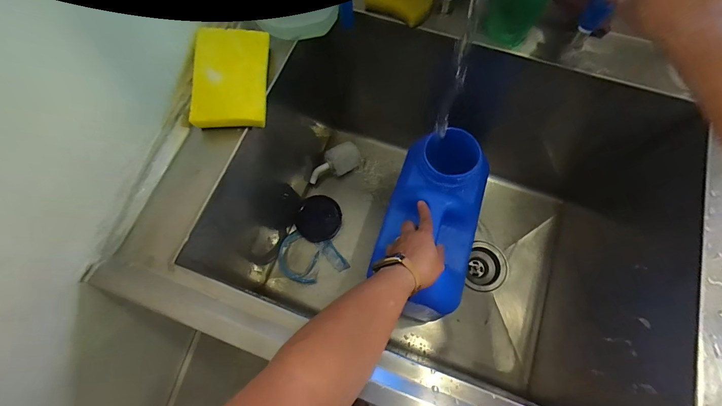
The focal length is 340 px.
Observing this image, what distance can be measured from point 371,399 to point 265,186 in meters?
0.57

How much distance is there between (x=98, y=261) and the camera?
0.41m

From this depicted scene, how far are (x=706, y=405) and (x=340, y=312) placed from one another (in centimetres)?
39.9

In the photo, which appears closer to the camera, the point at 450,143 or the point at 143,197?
the point at 143,197

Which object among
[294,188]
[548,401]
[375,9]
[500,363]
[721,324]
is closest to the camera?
[721,324]

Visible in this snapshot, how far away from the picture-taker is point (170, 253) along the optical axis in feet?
1.39

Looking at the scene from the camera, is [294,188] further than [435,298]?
Yes

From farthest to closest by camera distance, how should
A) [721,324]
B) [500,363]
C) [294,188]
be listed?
[294,188]
[500,363]
[721,324]

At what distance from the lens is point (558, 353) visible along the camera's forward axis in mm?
674

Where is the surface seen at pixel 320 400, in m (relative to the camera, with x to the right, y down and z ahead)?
(-0.030, 0.149, 0.258)

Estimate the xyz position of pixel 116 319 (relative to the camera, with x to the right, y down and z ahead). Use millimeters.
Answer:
(-347, 166, 488)

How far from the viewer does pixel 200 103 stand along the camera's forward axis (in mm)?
456

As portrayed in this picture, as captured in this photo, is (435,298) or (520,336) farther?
(520,336)

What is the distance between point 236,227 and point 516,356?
660mm

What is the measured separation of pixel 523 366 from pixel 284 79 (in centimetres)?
81.6

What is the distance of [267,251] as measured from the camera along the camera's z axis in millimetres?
795

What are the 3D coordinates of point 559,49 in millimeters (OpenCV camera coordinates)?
(313, -242, 541)

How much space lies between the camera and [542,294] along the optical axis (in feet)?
2.57

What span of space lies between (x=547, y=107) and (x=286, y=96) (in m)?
0.66

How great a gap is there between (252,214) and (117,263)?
38.6 centimetres

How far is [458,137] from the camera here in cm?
58.4

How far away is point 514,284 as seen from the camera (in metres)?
0.78

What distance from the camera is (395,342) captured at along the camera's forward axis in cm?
72.0
